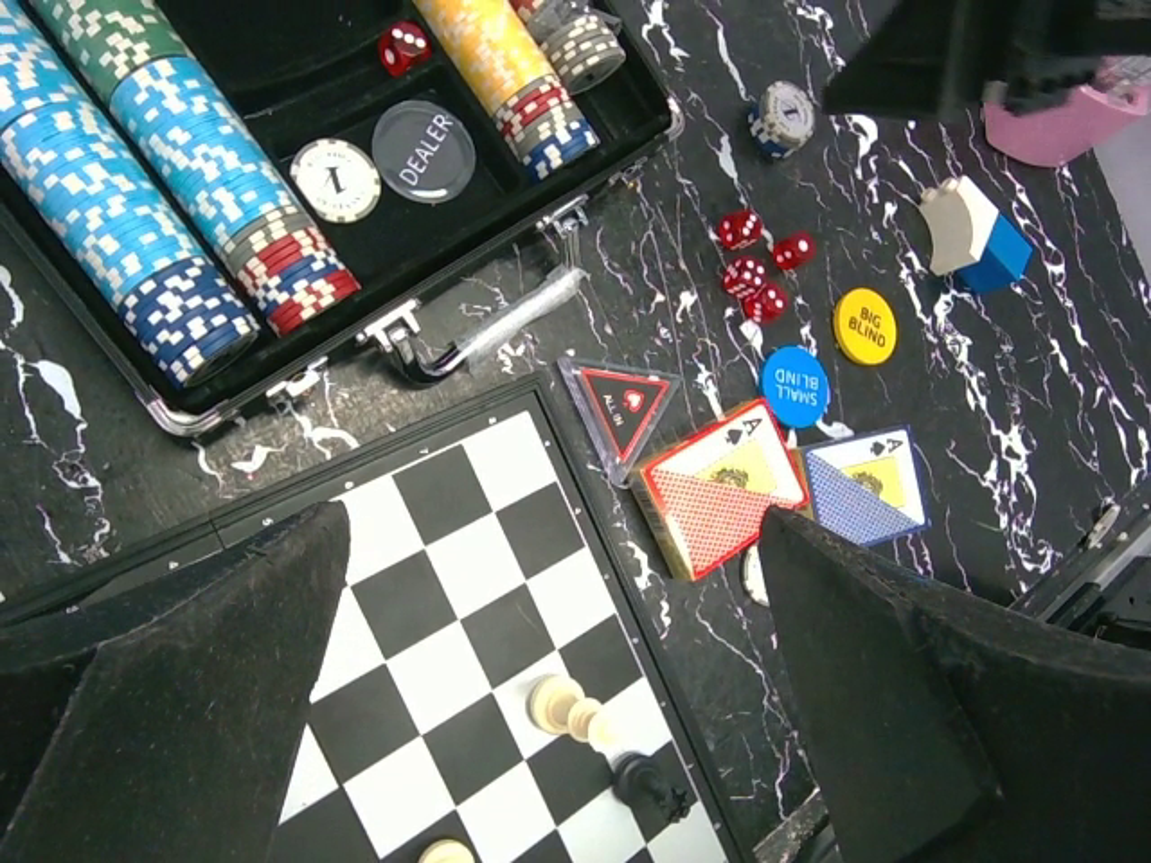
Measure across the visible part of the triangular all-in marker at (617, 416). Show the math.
Physical size ≈ 4.9 cm
Edge pixels: (568, 390), (649, 433)
Size in the image = √((649 - 568)² + (433 - 390)²) = 92 px
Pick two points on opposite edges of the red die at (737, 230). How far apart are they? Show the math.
Physical size ≈ 2.7 cm
Edge pixels: (718, 237), (762, 222)
Size in the image = √((762 - 718)² + (237 - 222)²) = 46 px
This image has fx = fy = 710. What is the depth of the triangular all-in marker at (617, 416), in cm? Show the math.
Depth = focal length × physical size / size in the image = 710 × 4.9 / 92 = 37.8 cm
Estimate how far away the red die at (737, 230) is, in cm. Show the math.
Depth = focal length × physical size / size in the image = 710 × 2.7 / 46 = 41.7 cm
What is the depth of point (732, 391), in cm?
41.2
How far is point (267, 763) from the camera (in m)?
0.11
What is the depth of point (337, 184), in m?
0.32
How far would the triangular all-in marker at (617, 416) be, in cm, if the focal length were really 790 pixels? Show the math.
Depth = focal length × physical size / size in the image = 790 × 4.9 / 92 = 42.1 cm
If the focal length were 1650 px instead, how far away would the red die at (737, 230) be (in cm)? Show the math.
Depth = focal length × physical size / size in the image = 1650 × 2.7 / 46 = 96.8 cm
